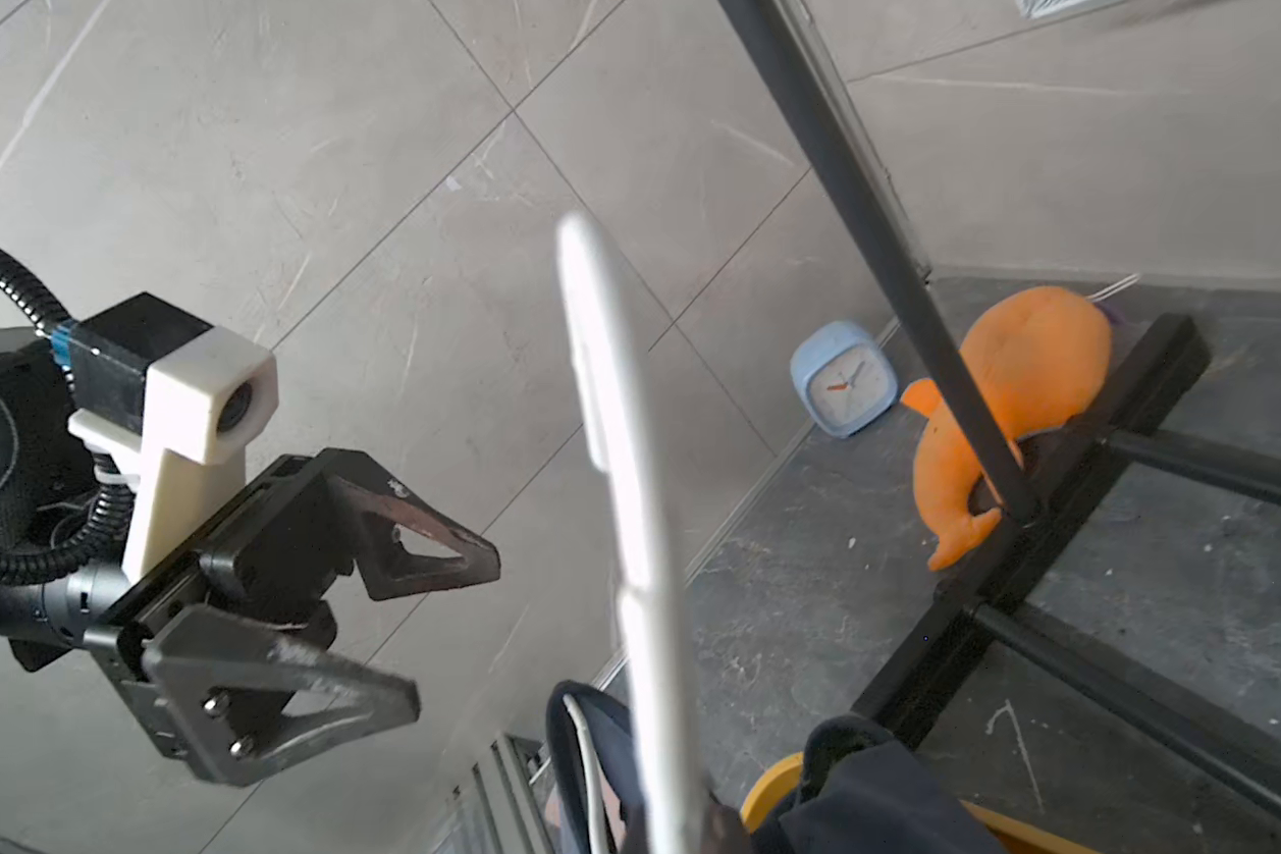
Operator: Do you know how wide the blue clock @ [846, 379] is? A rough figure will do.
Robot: 0.09 m.
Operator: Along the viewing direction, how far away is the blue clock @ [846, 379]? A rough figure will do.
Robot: 0.69 m.
